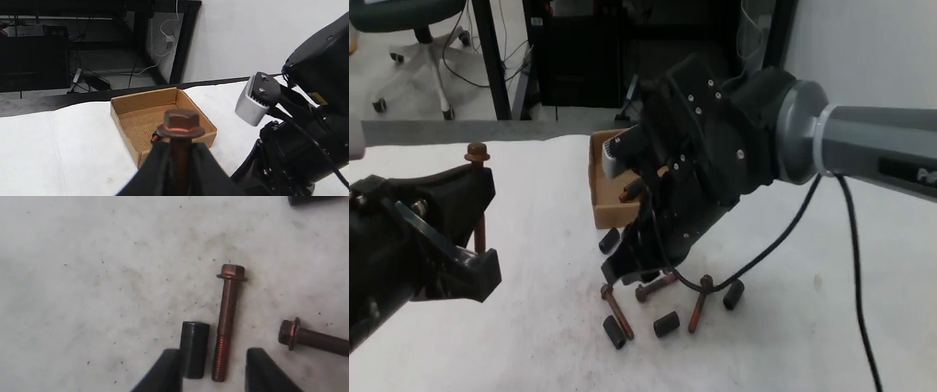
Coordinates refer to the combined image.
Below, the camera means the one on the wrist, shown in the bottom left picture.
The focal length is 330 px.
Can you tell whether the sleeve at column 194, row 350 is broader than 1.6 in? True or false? False.
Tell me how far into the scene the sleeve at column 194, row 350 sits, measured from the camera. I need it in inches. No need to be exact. Approx. 8 in.
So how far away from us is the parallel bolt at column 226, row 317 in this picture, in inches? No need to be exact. Approx. 8 in.
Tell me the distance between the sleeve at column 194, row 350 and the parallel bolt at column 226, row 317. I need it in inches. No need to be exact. Approx. 1 in.
